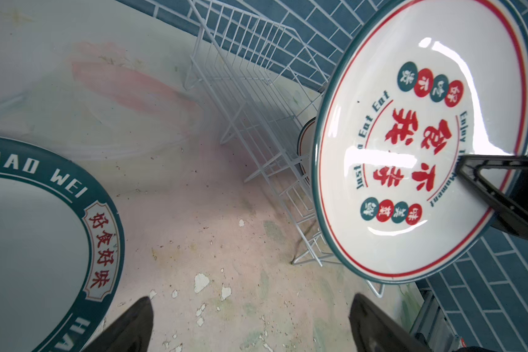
> Figure out the three-component gripper-frame offset to the red-lettered plate located at (x=410, y=149).
A: right by 124 millimeters; down by 39 millimeters; forward by 90 millimeters B: left by 124 millimeters; down by 39 millimeters; forward by 90 millimeters C: left by 124 millimeters; up by 39 millimeters; forward by 90 millimeters D: right by 124 millimeters; up by 39 millimeters; forward by 90 millimeters
D
> How far is the HAO WEI plate located at (x=11, y=238) displaced sideways from the gripper fingers?
A: left by 181 millimeters B: right by 181 millimeters
A
> At what distance from the camera does the HAO WEI plate located at (x=11, y=238) appear?
A: 157 millimeters B: 95 millimeters
A
